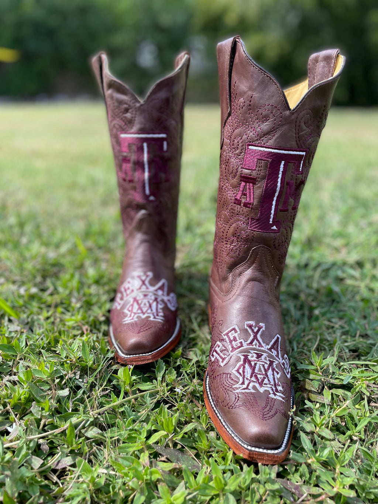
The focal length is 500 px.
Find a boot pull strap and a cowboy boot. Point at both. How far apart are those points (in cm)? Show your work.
Boot pull strap: pixel (224, 78), depth: about 43.8 cm
Cowboy boot: pixel (258, 245), depth: about 45.9 cm
Difference across the image: about 14.9 cm
Depth difference = 45.9 - 43.8 = 2.1 cm
Distance = sqrt(difference across the image^2 + depth difference^2) = sqrt(14.9^2 + 2.1^2) = 15.0 cm
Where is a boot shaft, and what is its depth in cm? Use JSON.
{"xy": [264, 156], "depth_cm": 42.6}
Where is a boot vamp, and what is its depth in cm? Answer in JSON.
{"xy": [250, 365], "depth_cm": 43.2}
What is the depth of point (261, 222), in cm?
45.0
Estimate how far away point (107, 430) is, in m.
0.415
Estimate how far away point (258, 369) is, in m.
0.429
